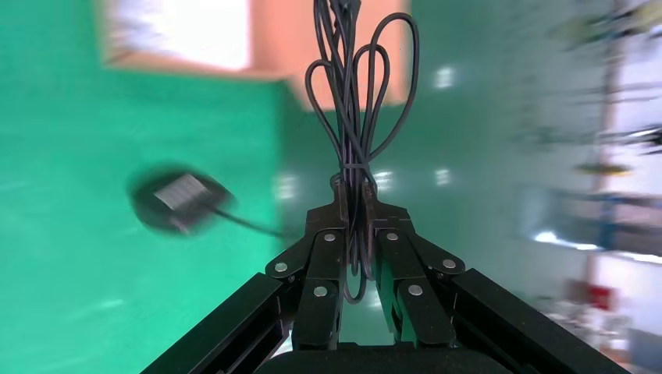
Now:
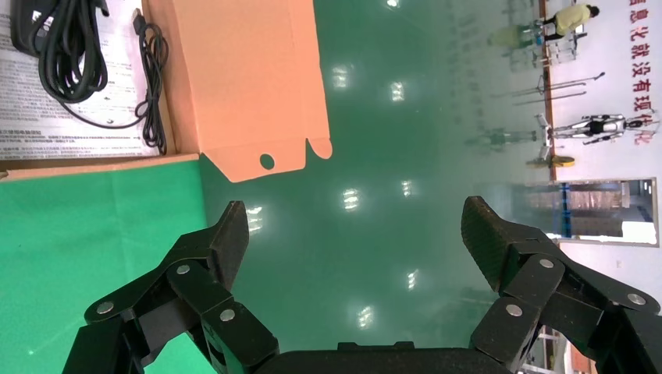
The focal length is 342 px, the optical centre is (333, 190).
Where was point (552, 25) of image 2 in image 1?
[626, 20]
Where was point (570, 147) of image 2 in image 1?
[623, 156]
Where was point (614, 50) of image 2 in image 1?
out of view
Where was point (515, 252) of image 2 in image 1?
on the gripper
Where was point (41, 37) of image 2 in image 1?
out of view
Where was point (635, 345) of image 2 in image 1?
on the gripper
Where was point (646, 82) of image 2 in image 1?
out of view
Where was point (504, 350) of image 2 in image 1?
on the gripper
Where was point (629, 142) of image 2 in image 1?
out of view
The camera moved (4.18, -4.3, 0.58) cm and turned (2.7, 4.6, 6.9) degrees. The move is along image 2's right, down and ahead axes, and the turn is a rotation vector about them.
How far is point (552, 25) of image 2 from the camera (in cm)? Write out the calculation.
Same point in image 1: (626, 20)
Lens distortion: small
With the camera's turn undone = (626, 20) rotated by (-2.7, -4.6, -6.9) degrees = (556, 19)
Disparity in y = 19 − 25 = -6 px, too small to triangulate
Depth by eye ≈ 385.0 cm
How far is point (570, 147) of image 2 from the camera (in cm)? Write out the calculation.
Same point in image 1: (623, 156)
Lens distortion: small
With the camera's turn undone = (623, 156) rotated by (-2.7, -4.6, -6.9) degrees = (573, 143)
Disparity in y = 143 − 147 = -4 px, too small to triangulate
Depth by eye ≈ 394.6 cm
